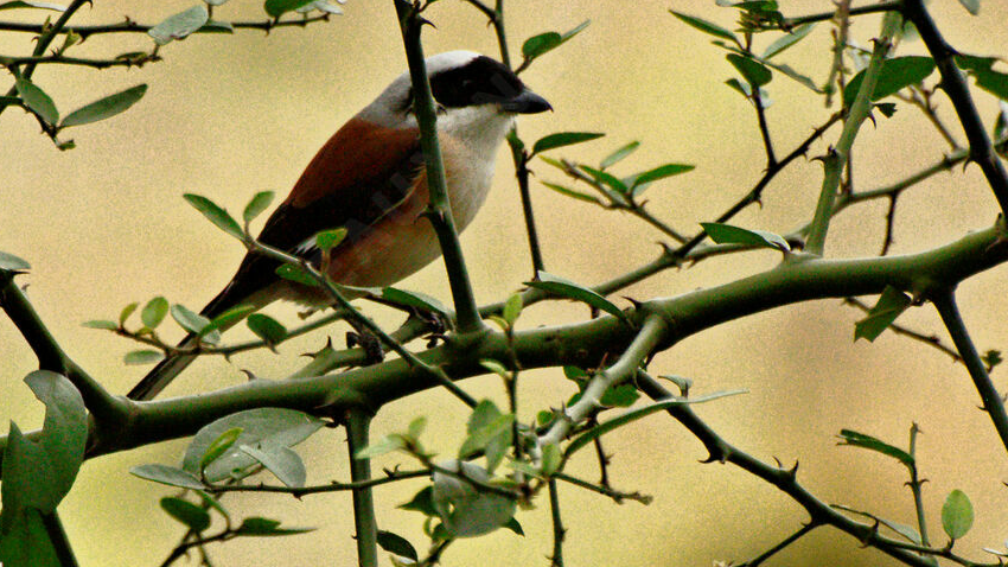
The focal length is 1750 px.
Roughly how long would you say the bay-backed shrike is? Judging from the image, the bay-backed shrike is about 0.160 m long.
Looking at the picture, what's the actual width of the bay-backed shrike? The width across the bay-backed shrike works out to 0.050 m.
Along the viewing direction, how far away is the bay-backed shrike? From the lens, the bay-backed shrike is about 0.551 m away.
